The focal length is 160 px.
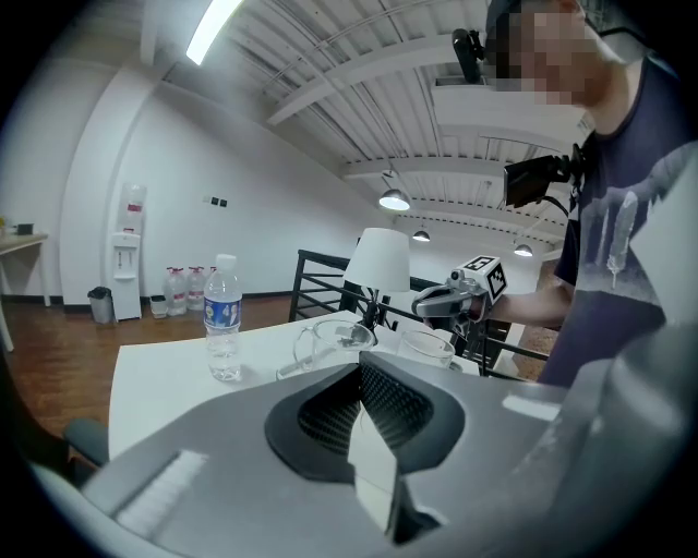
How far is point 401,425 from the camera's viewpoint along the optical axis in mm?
62

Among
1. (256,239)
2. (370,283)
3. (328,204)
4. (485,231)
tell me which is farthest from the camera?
(485,231)

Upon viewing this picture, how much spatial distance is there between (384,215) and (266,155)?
3.288 metres

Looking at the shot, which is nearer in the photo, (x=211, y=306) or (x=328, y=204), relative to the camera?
(x=211, y=306)

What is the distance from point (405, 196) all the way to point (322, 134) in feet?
5.653

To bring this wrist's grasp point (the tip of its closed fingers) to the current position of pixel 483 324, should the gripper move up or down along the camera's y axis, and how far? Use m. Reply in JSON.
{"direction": "down", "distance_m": 0.043}

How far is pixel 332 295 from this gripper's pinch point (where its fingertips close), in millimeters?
2933

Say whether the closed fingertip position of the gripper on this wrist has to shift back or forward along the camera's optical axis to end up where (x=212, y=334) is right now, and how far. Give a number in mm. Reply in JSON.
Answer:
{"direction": "forward", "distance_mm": 102}

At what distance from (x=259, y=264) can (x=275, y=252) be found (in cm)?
31.5

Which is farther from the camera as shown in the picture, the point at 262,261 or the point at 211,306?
the point at 262,261

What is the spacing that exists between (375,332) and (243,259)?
7.322 feet

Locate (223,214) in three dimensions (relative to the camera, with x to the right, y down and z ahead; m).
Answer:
(-1.681, -0.787, 1.713)

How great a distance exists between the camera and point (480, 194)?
2497mm

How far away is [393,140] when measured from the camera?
2.004 meters

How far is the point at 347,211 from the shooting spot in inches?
132.17

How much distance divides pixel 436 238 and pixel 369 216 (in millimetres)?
1830

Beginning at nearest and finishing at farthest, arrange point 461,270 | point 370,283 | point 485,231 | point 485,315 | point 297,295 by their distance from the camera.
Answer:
point 485,315 → point 461,270 → point 370,283 → point 297,295 → point 485,231

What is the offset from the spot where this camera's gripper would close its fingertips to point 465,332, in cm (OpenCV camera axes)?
(20.8, 5.9, 16.5)

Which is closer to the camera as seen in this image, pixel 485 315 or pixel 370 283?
pixel 485 315

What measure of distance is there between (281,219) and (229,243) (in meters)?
0.855

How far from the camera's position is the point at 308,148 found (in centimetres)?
230.8

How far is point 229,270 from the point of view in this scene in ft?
0.735

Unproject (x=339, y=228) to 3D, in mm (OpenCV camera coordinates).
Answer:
(-294, -971, 3310)

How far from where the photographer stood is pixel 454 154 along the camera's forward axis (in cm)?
185.8

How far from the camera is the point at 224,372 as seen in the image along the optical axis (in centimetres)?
22.7

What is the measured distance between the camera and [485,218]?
9.310 feet

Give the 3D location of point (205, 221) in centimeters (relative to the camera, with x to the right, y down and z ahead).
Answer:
(-183.0, -66.1, 156.8)
